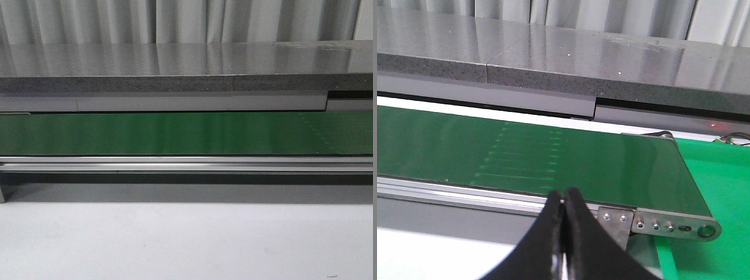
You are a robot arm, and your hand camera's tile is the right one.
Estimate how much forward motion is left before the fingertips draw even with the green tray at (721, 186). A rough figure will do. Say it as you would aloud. twenty-eight centimetres
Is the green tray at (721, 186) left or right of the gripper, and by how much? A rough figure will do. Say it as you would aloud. twenty-three centimetres right
